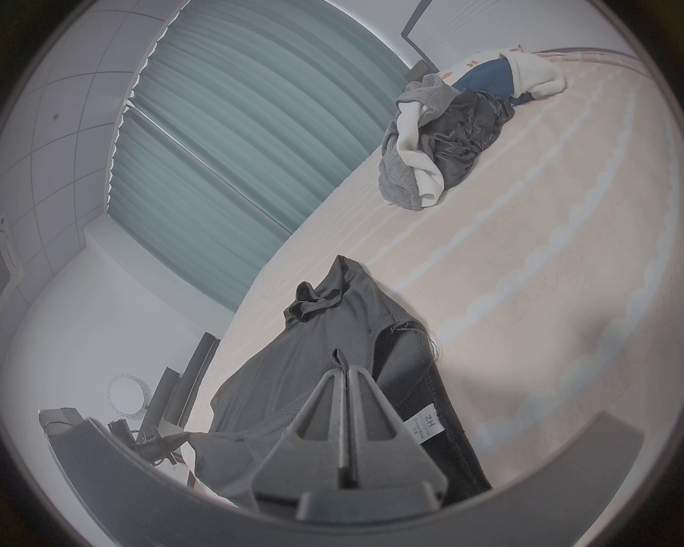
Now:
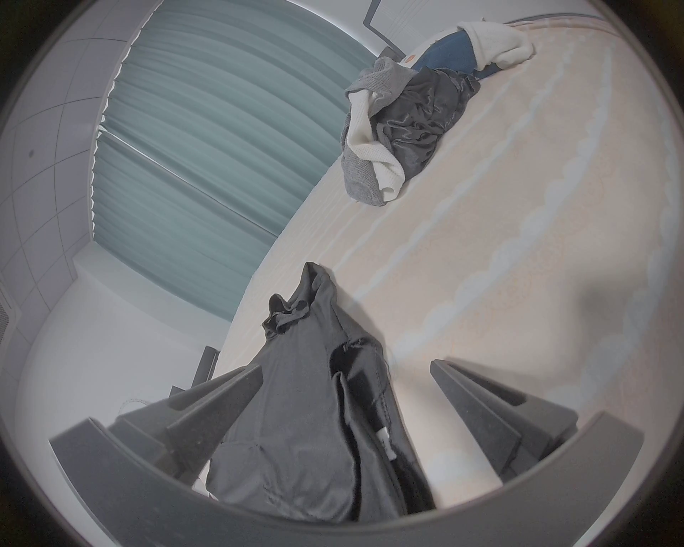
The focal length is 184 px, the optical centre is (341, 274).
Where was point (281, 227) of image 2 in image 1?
[297, 223]
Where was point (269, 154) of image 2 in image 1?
[295, 150]
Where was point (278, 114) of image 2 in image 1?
[308, 113]
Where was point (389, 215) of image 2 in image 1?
[428, 219]
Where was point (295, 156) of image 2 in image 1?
[319, 156]
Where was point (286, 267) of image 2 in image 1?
[307, 260]
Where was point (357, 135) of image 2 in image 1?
[405, 142]
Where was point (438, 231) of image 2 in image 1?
[478, 236]
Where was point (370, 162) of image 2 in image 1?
[412, 169]
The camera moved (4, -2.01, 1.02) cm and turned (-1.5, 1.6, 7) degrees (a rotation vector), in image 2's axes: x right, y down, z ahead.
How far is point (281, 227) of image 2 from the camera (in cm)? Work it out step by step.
Match in image 1: (297, 223)
Lens distortion: small
Corrected for the turn = (297, 223) rotated by (1.5, -1.6, -7) degrees = (285, 224)
Shift in x = 285 - 281 = 4 px, too small to triangulate
Depth by eye: about 163.2 cm
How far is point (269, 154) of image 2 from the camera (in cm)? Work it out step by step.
Match in image 1: (295, 150)
Lens distortion: too large to triangulate
Depth by eye: about 123.4 cm
